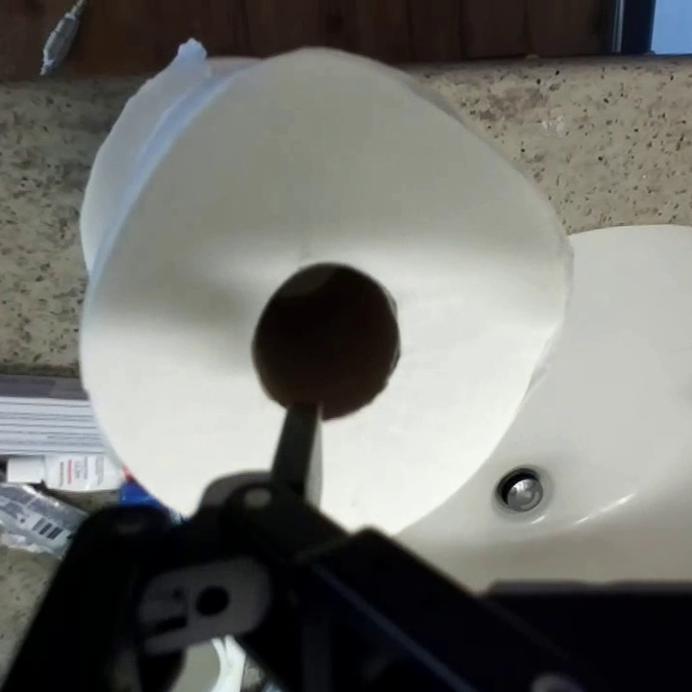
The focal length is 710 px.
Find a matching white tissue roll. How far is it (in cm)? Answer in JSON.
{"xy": [313, 169], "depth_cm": 16.5}
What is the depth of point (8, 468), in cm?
39.3
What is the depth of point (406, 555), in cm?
9.4
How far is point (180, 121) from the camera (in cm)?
16.3
